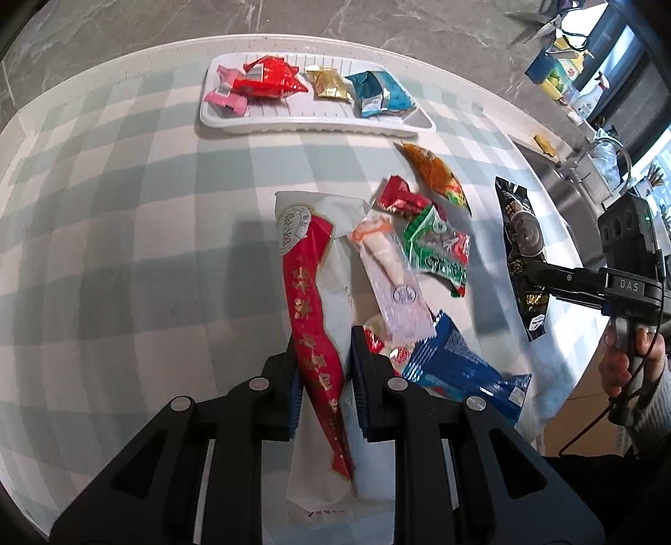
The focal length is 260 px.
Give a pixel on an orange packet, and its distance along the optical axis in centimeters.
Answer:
[436,172], 23.8 centimeters

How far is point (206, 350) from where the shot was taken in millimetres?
144

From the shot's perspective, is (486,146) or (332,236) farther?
(486,146)

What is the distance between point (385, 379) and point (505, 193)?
217 millimetres

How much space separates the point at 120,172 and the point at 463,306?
341 mm

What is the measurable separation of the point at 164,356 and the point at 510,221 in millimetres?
289

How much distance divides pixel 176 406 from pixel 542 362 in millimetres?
332

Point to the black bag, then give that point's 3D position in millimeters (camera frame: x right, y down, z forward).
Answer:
[522,247], at (166, -20, 176)

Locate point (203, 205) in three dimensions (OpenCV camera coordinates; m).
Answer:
(-0.098, -0.052, 0.184)

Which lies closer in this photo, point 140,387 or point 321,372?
point 321,372

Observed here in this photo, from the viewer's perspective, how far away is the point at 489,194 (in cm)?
29.0

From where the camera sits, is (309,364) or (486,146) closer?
(309,364)

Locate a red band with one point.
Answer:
(313, 302)

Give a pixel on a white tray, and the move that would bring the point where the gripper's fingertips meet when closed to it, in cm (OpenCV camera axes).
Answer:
[294, 122], offset (-3.3, -18.1, 9.4)

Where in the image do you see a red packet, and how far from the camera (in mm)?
[269,78], 216 mm

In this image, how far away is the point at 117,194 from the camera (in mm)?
167

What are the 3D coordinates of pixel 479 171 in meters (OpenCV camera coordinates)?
(0.219, -0.144, 0.309)

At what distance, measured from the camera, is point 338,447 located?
0.07 meters

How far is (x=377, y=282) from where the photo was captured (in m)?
0.16

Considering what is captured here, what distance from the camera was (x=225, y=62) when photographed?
0.26 meters

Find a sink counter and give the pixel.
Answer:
[587, 168]

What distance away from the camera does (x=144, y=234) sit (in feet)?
0.53

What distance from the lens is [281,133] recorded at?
0.779 feet
